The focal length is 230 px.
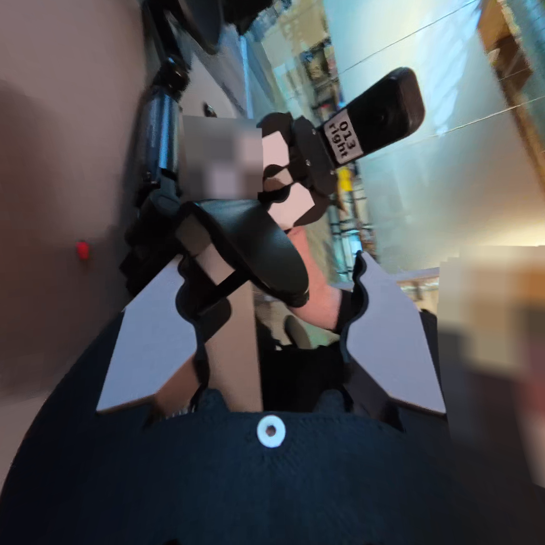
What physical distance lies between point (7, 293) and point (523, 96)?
3698mm

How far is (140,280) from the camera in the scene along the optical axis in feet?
0.497

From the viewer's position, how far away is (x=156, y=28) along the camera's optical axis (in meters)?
0.208

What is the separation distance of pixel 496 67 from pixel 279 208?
5.819 metres

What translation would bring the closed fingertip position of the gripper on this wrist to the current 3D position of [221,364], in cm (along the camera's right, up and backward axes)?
(-5.3, -11.0, -8.5)

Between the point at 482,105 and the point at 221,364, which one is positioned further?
the point at 482,105

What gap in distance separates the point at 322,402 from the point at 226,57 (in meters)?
3.018

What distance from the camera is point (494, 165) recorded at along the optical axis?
1.455 metres

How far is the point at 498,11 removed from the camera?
10.571ft

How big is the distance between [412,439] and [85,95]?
10.17 inches

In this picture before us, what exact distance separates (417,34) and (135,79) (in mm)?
2664

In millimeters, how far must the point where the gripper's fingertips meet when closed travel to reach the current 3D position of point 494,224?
1872

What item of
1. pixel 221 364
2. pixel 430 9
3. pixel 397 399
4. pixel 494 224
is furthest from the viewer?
pixel 430 9

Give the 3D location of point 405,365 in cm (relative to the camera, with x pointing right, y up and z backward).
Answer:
(3.9, -2.7, -6.7)

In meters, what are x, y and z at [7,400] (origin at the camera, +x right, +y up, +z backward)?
(-0.122, -0.059, -0.106)

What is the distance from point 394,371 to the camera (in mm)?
65

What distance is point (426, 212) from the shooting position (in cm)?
158.9

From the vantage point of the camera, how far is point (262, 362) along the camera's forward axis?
0.517 meters

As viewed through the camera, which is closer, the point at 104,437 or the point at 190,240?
the point at 104,437

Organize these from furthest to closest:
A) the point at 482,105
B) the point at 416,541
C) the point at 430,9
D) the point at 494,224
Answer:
the point at 430,9 → the point at 482,105 → the point at 494,224 → the point at 416,541

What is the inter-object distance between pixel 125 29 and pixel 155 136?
0.402 feet

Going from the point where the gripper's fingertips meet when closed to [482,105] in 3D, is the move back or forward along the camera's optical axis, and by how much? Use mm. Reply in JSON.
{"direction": "forward", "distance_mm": 1390}

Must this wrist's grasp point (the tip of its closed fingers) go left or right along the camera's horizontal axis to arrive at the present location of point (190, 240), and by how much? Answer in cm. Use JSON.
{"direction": "left", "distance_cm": 4.7}

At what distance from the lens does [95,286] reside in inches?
5.78

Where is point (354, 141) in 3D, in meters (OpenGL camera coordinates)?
(0.073, 0.116, -0.204)

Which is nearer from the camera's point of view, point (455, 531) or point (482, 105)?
point (455, 531)

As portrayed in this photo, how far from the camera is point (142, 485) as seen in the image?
1.65 inches
